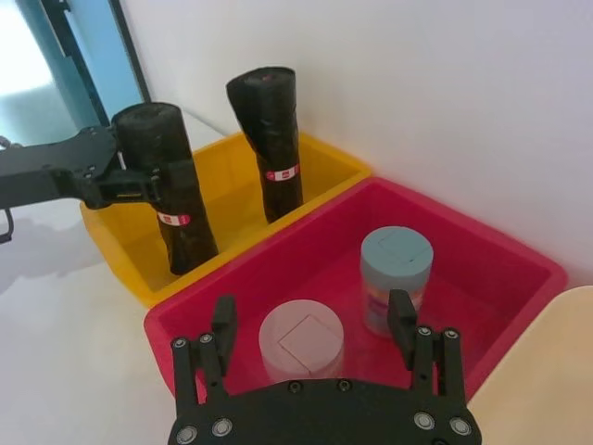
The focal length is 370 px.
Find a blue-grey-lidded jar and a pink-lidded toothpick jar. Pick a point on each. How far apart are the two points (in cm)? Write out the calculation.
Blue-grey-lidded jar: pixel (397, 279), depth: about 23.9 cm
Pink-lidded toothpick jar: pixel (301, 344), depth: about 20.4 cm
Gap across the image: about 7.1 cm
Depth gap = 23.9 - 20.4 = 3.5 cm
Distance = sqrt(gap across the image^2 + depth gap^2) = sqrt(7.1^2 + 3.5^2) = 7.9 cm
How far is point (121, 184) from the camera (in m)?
0.255
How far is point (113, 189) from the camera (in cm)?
25.6
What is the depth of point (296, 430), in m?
0.099
